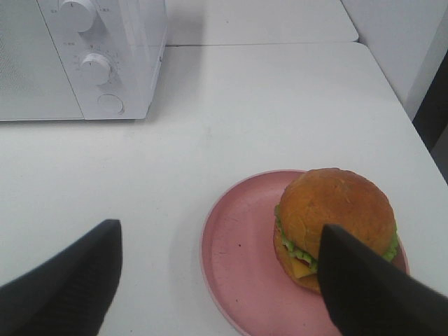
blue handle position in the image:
not in frame
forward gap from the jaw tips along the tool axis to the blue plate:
not in frame
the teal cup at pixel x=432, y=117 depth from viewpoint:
not in this picture
delta to the pink plate at pixel x=238, y=259 (gripper frame):
right by 1.8 cm; down by 15.0 cm; forward by 18.6 cm
pixel of the burger:
x=334, y=210
